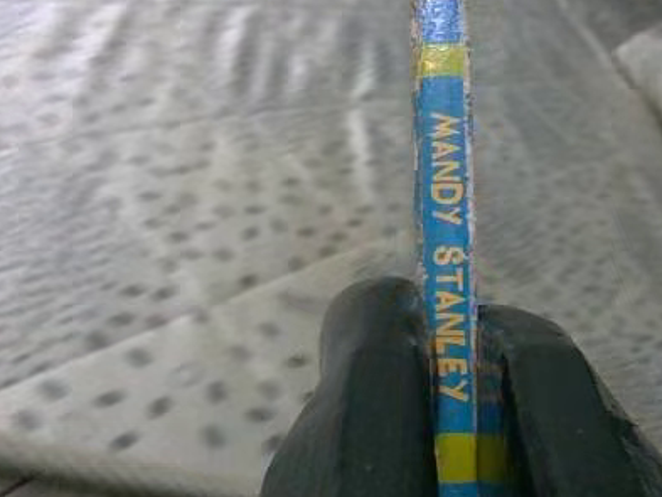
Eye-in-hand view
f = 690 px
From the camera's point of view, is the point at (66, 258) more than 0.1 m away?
Yes
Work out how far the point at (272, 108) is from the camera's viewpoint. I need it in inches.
Approx. 16 in
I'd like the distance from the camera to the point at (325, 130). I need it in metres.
Approx. 0.41 m
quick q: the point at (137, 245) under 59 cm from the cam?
Yes
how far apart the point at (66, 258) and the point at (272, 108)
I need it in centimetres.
Approx. 17 cm
